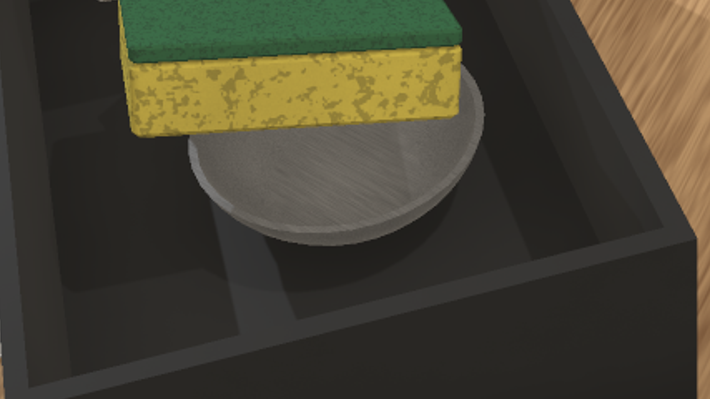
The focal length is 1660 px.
How far back from the lens is the spot at x=138, y=30? Tell me briefly. Answer: Estimated at 20.8 inches.
Quick one: the spot at x=414, y=140 or the spot at x=266, y=87, which is farther out from the camera? Tell me briefly. Answer: That's the spot at x=414, y=140.
Tell me the distance between the camera and the sponge at x=286, y=49. Tell me briefly. Answer: That's 20.7 inches.
